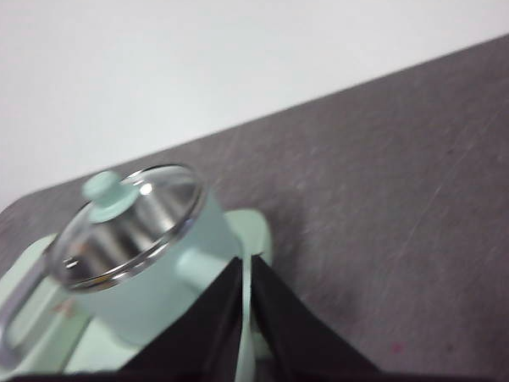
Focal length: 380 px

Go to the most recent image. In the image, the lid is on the left.
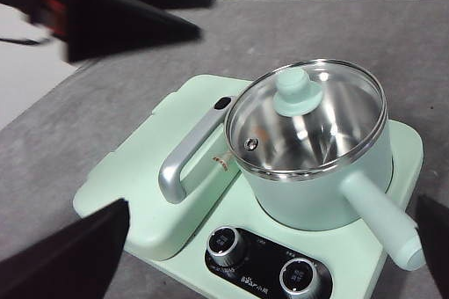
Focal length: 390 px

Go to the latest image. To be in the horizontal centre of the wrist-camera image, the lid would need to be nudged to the left.
